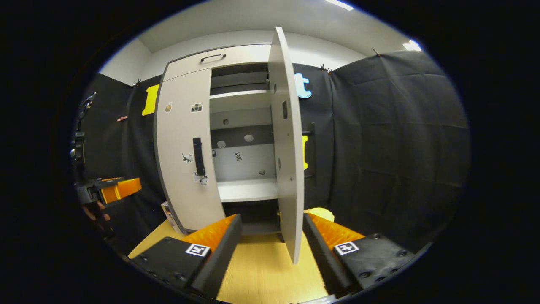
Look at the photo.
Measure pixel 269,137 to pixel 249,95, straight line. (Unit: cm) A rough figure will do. Taking depth into account, pixel 269,137 and pixel 249,95 are 31 cm apart.
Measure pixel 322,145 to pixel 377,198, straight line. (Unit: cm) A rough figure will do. Taking depth into account, pixel 322,145 and pixel 377,198 are 61 cm apart.
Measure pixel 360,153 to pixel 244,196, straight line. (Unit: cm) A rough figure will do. Taking depth into account, pixel 360,153 and pixel 244,196 are 79 cm apart.
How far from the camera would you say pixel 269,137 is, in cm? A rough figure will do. From the lens, pixel 269,137 is about 71 cm away.
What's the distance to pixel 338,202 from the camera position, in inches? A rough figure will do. The depth of pixel 338,202 is 38 in.
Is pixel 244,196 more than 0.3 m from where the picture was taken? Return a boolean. True
